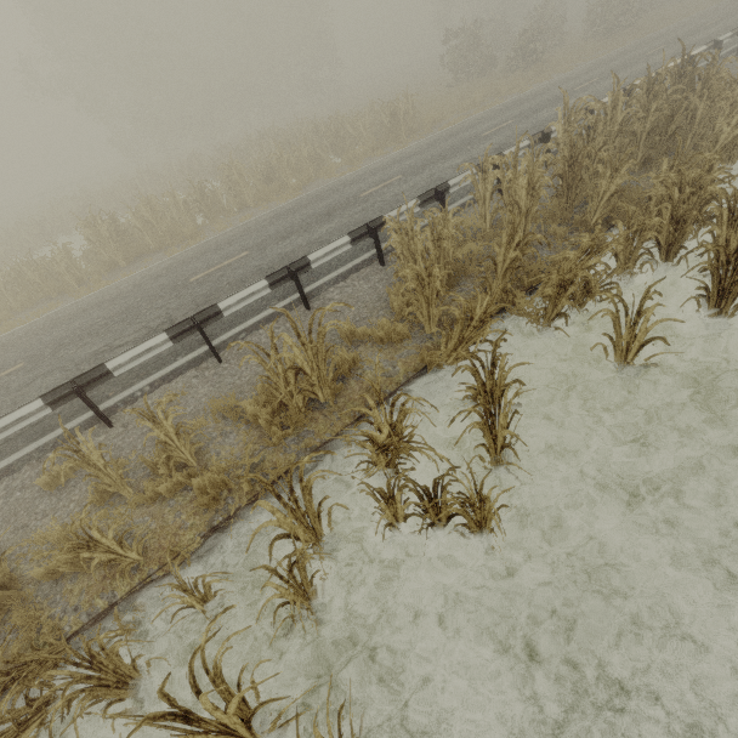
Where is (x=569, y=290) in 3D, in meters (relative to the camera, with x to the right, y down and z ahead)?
(2.82, -1.10, 5.47)

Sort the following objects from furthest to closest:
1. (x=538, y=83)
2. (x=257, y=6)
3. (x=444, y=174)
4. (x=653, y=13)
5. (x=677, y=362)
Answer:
(x=257, y=6) → (x=653, y=13) → (x=538, y=83) → (x=444, y=174) → (x=677, y=362)

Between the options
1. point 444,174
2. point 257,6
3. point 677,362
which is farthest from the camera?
point 257,6

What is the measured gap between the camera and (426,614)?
3959mm

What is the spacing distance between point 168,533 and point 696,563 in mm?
5617

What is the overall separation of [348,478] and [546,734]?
306cm

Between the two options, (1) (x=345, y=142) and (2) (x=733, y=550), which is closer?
(2) (x=733, y=550)

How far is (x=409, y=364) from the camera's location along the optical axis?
6.00 metres

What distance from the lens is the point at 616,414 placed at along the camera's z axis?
519 cm

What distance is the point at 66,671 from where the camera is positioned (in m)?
3.22

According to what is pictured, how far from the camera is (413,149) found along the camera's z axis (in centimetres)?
1576

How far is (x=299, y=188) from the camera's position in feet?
53.5

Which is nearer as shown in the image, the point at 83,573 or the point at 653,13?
the point at 83,573

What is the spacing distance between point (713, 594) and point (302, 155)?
753 inches

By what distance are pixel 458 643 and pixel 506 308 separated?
4827 millimetres

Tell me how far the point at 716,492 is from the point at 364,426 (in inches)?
159

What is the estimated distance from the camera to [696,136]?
29.8 ft

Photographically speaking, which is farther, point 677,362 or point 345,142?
point 345,142

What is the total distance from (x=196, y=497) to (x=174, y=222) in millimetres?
13004

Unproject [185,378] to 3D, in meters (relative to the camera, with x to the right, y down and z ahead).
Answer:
(-3.35, 0.16, 7.06)
